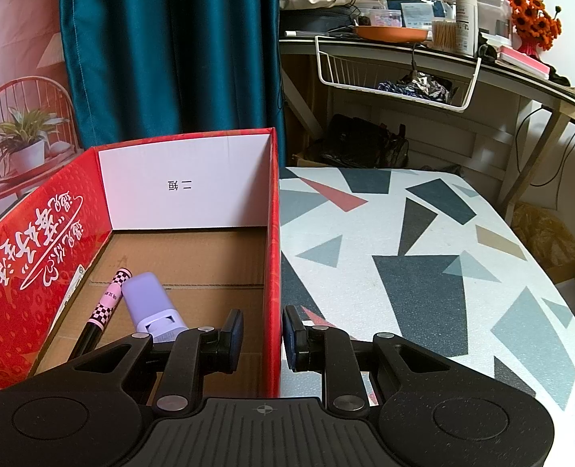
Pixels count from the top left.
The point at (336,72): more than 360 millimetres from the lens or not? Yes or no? yes
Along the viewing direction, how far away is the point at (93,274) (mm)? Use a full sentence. The camera sees the point at (93,274) at a depth of 289 millimetres.
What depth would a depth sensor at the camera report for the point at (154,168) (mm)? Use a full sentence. The estimated depth of the point at (154,168) from the camera is 319 millimetres.
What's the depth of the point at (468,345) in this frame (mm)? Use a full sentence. The picture puts the point at (468,345) at a depth of 226 millimetres.
